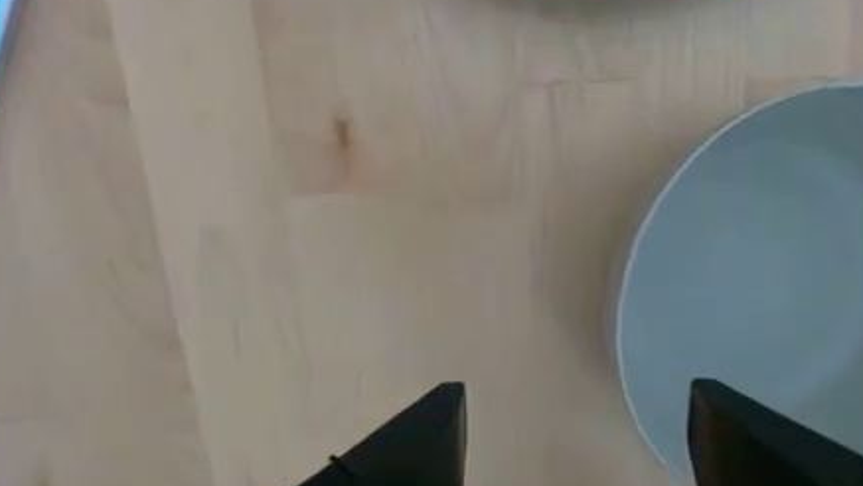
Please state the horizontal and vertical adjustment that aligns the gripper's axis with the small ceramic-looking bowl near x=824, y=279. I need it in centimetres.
Right by 12.4 cm, down by 3.4 cm

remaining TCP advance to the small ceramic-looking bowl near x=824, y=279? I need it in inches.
About 6.6 in

